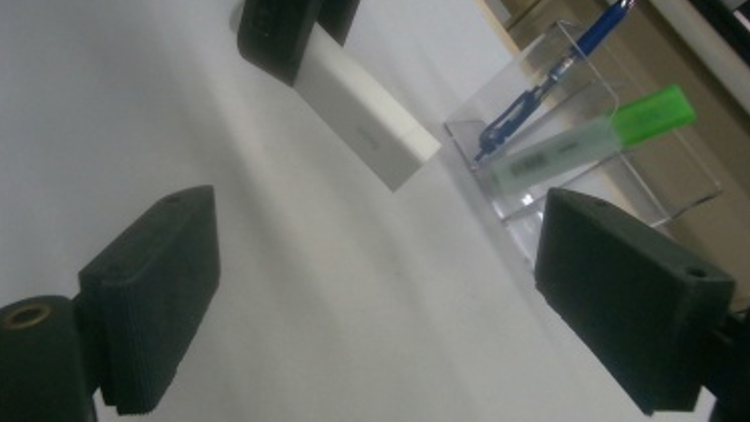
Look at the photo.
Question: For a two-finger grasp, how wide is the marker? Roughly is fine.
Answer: about 2 cm

